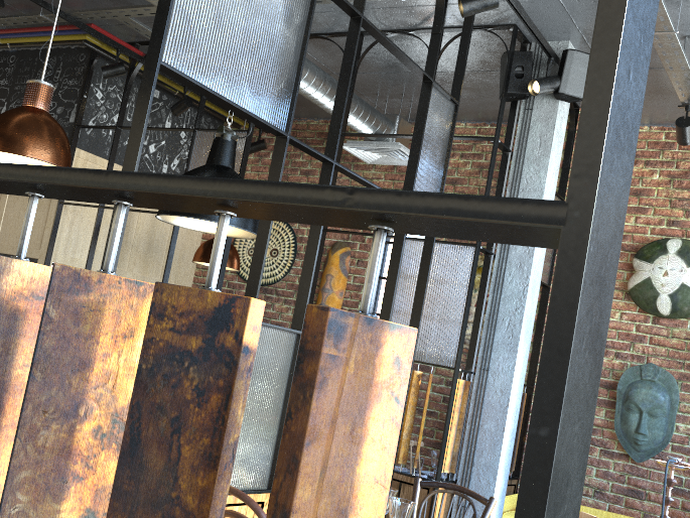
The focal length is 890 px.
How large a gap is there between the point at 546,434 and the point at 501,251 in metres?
4.77

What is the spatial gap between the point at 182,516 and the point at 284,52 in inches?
110

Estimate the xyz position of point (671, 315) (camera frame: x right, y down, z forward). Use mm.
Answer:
(2072, 362, 5989)

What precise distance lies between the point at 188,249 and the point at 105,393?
7445 mm

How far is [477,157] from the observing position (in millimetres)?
6864

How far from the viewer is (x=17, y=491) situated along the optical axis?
0.45 metres

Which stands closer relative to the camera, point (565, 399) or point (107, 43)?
point (565, 399)

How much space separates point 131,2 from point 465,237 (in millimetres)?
5567

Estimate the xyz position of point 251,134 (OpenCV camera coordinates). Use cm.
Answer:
(-61, -81, 570)

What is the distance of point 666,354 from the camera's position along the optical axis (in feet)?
19.7

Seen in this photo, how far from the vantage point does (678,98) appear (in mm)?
5735

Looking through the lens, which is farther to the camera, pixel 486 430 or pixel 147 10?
pixel 147 10

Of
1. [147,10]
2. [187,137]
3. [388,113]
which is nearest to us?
[147,10]

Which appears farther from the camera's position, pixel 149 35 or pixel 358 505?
pixel 149 35

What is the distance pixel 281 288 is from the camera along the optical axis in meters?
7.46

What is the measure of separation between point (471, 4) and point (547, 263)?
248 cm

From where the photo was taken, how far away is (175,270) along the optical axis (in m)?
7.68

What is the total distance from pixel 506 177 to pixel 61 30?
3252 mm

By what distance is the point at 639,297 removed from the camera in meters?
6.08

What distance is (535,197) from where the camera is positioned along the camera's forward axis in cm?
501

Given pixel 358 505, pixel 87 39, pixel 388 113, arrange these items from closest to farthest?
pixel 358 505 → pixel 87 39 → pixel 388 113

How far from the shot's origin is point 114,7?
5.32 metres

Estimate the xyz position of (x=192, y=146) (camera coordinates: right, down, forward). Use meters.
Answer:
(-1.02, -0.76, 5.89)
